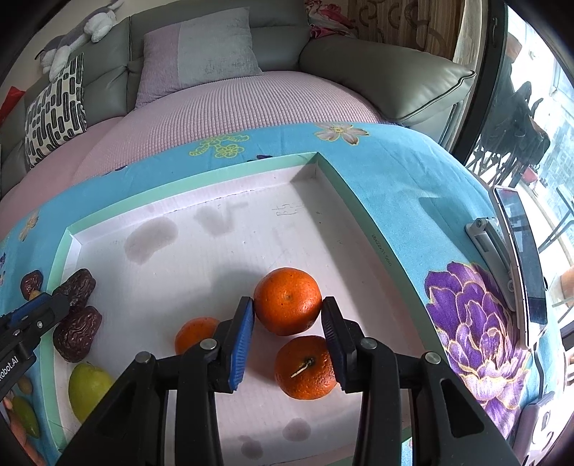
d(point [104, 236], point [220, 411]) (mm) ... 201
the round orange mandarin @ [288, 300] distance to camera (mm) ... 98
more distant: point [459, 302] or point [232, 74] ... point [232, 74]
point [232, 74]–the round orange mandarin @ [288, 300] distance (mm) ... 658
